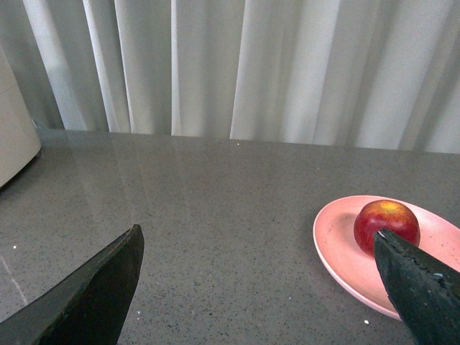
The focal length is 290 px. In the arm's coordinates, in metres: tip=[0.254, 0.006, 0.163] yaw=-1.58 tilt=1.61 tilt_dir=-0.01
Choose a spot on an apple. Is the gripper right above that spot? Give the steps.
Apple: at (385, 221)
Going straight down, the gripper lands: below the image
Gap right in the image ~ 0.196 m
Gap up in the image ~ 0.218 m
Image right, in the arm's axes = (cos(yaw), sin(yaw)) = (cos(-1.58), sin(-1.58)) = (-0.009, -1.000)
Image up, in the arm's axes = (-sin(yaw), cos(yaw)) = (1.000, -0.009)
Move = gap right * image right + gap up * image up = 0.196 * (-0.009, -1.000) + 0.218 * (1.000, -0.009) = (0.216, -0.198) m
Target = tip + move = (0.254, 0.006) + (0.216, -0.198) = (0.470, -0.192) m
Distance to move = sqrt(0.216**2 + (-0.198)**2) = 0.293 m
Lined up (within 0.02 m)? 0.293 >= 0.02, so no
